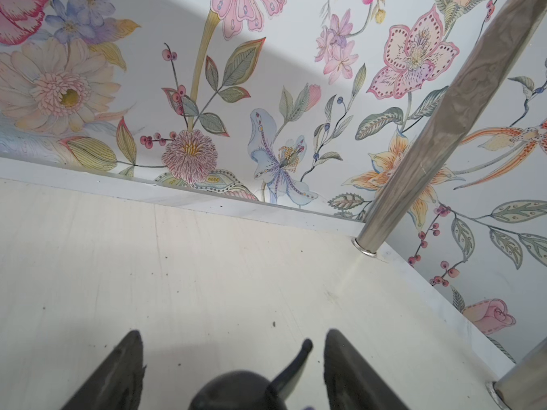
Prompt: How far across, left or right, is the figurine near <229, 406> from the jaws? Give it in cm. Tell me briefly.
Response: 0.1 centimeters left or so.

